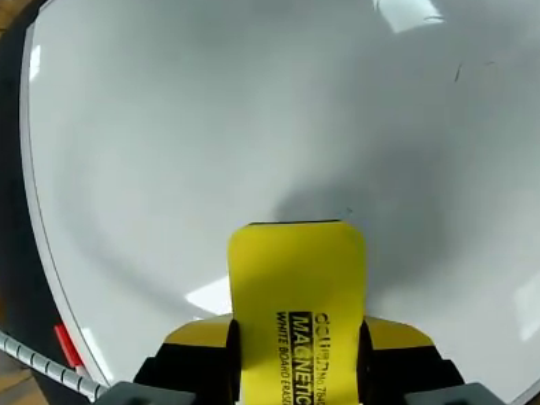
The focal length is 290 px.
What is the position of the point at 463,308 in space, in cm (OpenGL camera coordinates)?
(11.9, -6.8, -14.2)

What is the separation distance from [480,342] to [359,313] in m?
0.13

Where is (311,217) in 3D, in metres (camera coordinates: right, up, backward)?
(0.023, -0.008, -0.157)

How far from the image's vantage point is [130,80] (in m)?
0.18

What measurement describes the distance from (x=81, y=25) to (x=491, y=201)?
1.209 ft

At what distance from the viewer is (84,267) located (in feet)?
0.58

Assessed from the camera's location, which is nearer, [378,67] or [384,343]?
[384,343]

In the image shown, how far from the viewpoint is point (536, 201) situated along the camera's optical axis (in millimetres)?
136

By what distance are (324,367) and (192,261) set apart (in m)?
0.10

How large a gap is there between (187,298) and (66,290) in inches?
4.40

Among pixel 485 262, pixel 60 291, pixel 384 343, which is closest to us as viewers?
pixel 384 343

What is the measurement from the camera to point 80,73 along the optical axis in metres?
0.19

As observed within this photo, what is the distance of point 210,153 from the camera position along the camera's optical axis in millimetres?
168

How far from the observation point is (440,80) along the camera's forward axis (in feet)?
0.49

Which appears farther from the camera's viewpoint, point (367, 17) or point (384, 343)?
point (367, 17)

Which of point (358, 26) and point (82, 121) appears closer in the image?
point (358, 26)

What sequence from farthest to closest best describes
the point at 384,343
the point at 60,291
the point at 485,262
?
the point at 60,291, the point at 485,262, the point at 384,343

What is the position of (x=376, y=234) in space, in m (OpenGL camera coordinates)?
(0.059, -0.018, -0.152)

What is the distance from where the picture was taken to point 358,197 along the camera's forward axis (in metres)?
0.15

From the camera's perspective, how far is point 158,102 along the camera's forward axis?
17.5 centimetres

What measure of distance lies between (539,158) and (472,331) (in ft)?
0.43

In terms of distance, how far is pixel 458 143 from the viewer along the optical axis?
0.15 meters

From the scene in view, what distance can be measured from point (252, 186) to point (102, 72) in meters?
0.16
